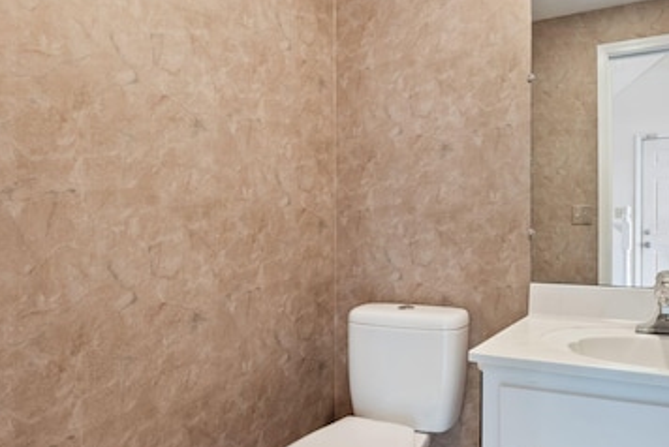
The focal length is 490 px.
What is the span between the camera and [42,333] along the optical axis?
1130 mm

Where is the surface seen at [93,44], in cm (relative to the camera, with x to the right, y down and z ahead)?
(-52, -40, 124)

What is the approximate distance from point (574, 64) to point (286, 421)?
152 centimetres

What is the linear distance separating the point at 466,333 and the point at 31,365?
1.14 meters

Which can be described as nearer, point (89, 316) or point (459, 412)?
point (89, 316)

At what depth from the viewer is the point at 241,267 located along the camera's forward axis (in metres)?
1.56

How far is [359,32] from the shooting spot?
6.21 feet

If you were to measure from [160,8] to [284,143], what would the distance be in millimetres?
525

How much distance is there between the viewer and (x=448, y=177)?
1.66 metres

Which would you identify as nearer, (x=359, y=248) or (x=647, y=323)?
(x=647, y=323)

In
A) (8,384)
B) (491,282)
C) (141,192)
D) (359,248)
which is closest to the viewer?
(8,384)

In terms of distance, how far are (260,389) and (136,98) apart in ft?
3.02

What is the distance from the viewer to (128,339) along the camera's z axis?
1280mm

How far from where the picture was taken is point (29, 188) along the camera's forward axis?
112 centimetres

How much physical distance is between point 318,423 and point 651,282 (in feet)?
4.14

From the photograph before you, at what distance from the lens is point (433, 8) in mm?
1710

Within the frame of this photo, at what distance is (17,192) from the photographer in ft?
3.63

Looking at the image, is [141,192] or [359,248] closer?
[141,192]

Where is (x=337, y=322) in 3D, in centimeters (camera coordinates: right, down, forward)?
(3, 39, 191)

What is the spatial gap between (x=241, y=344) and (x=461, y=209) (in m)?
0.84

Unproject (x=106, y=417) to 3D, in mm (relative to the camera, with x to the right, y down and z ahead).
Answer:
(-511, 457, 1227)

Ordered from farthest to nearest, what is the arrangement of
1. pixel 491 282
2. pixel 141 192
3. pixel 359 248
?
1. pixel 359 248
2. pixel 491 282
3. pixel 141 192

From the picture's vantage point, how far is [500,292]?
155 centimetres
